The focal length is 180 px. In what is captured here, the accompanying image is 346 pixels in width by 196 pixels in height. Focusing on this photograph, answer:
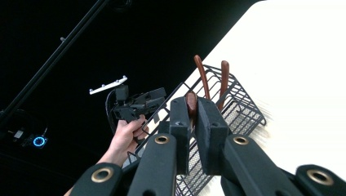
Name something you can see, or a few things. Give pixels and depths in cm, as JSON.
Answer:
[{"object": "handle", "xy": [192, 103], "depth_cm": 10.7}]

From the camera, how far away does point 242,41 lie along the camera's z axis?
516 millimetres

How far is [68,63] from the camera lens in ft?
3.110

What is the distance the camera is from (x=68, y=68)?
962 mm

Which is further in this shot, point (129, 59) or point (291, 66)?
point (129, 59)

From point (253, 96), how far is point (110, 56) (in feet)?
2.834

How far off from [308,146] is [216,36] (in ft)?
3.367

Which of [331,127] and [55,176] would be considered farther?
[55,176]

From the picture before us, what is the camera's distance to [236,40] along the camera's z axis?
0.539 metres

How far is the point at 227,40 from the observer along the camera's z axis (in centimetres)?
57.6

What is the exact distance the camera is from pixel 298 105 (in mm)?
302

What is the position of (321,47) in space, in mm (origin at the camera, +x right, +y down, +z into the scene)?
(282, -95, 333)

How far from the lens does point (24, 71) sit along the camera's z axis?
2.844 feet

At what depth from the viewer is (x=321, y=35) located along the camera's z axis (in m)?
0.349

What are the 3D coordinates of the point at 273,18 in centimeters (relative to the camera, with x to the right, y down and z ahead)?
(27.5, -21.7, 48.0)

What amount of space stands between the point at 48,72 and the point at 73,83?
132 mm

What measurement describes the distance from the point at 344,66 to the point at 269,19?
258mm

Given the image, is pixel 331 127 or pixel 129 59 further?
pixel 129 59
